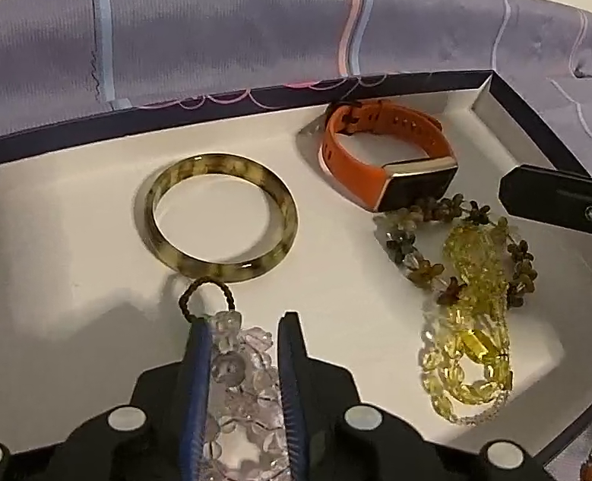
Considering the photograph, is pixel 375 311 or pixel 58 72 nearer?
pixel 375 311

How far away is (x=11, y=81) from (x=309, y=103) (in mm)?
166

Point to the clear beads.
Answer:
(245, 412)

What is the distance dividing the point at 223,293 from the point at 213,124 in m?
0.079

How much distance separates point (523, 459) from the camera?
0.068 m

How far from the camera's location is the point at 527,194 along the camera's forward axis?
16.2 cm

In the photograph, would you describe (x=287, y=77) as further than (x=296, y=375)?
Yes

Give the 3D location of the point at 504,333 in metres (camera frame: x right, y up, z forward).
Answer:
(0.090, -0.040, 0.182)

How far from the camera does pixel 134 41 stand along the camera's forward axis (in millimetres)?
236

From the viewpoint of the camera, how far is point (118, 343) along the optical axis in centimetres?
15.1

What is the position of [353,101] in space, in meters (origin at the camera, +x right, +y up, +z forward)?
(0.031, 0.071, 0.232)

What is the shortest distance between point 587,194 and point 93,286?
186 mm

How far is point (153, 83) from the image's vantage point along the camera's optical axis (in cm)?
26.0

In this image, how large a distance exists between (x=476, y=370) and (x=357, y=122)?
0.136 m

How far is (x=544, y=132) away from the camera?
24.6cm

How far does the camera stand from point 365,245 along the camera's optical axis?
0.654ft

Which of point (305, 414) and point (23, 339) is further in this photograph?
point (23, 339)

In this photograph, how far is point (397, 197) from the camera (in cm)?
20.5
